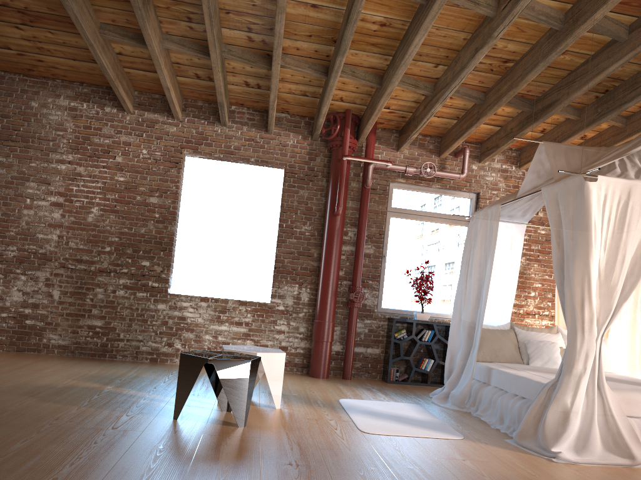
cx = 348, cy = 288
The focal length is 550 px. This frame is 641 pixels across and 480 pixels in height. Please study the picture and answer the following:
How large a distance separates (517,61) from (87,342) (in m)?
5.81

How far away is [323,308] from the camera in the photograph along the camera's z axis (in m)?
6.98

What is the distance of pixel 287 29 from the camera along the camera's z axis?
5176 millimetres

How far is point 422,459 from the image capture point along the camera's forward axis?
3609mm

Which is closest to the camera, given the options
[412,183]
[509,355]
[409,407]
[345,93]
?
[409,407]

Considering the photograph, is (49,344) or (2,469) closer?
(2,469)

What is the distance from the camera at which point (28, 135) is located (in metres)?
6.73

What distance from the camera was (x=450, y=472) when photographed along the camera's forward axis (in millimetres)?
3368

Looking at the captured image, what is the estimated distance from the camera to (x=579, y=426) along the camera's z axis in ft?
13.2

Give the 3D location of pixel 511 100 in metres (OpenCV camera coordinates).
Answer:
(1.80, -2.07, 6.10)

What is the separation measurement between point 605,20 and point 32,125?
635cm

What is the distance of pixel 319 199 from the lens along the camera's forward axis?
730 centimetres

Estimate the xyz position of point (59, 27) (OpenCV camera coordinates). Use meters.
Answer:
(-2.90, -2.61, 5.53)

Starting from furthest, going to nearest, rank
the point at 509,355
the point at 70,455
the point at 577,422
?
the point at 509,355, the point at 577,422, the point at 70,455

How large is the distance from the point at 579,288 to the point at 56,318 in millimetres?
5922

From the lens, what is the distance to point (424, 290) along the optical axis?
292 inches

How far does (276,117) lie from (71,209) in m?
2.80

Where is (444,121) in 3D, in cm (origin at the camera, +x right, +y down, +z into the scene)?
(121, -212, 703)

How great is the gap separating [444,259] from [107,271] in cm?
441

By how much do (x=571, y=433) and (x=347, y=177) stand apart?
431cm

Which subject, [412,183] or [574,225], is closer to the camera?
[574,225]

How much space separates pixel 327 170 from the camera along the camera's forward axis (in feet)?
24.0
